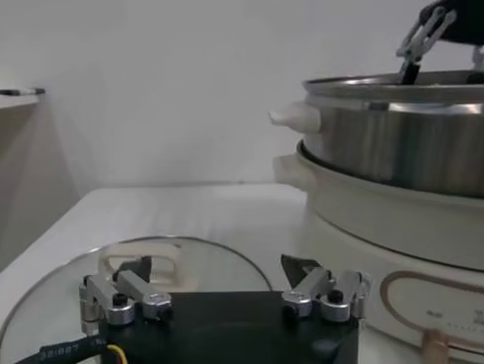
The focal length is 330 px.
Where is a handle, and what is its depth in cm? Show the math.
Pixel: (297, 117)
Edges: (269, 117), (320, 117)
Apparent span = 320 - 269 = 51 px
True span ≈ 4.8 cm
Depth = focal length * true span / apparent span = 330 * 4.8 / 51 = 31.1 cm
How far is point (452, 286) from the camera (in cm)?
24.2
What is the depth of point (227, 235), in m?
0.490
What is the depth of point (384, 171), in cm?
25.0
